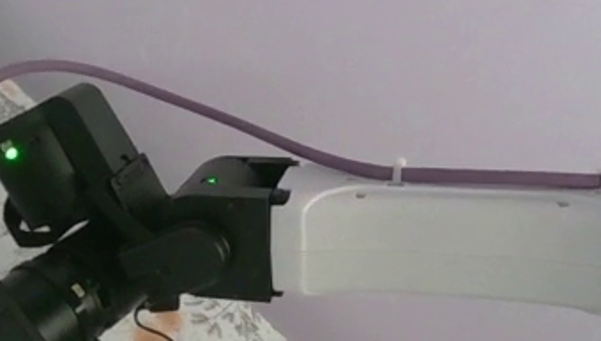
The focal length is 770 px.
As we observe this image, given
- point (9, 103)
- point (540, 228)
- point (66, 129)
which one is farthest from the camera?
point (9, 103)

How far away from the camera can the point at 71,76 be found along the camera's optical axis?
748 mm

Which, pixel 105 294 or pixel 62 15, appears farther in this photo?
pixel 62 15

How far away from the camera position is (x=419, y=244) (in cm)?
36.7

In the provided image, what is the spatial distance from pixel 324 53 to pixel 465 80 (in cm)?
12.5

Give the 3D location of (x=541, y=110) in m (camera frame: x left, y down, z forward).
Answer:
(-0.206, -0.049, 0.687)

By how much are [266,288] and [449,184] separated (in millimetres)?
103

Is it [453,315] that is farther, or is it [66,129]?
[453,315]

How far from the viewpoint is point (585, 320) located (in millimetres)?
735

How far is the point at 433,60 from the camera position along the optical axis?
0.691 meters

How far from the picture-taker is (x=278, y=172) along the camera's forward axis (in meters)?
0.412

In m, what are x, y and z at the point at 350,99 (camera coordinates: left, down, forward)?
(-0.044, -0.062, 0.712)

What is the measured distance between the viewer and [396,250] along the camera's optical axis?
0.370m

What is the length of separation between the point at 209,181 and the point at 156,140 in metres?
0.372

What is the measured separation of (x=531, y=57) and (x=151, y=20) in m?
0.338

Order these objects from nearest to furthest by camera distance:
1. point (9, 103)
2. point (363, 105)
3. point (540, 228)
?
point (540, 228), point (9, 103), point (363, 105)

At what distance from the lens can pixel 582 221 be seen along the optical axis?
349mm

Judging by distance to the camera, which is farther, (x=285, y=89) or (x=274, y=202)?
(x=285, y=89)

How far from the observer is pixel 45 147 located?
39.3 cm

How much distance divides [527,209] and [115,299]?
212 millimetres

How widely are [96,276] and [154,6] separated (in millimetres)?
383

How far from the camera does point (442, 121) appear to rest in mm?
704

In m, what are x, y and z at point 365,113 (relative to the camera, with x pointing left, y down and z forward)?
(-0.057, -0.049, 0.714)
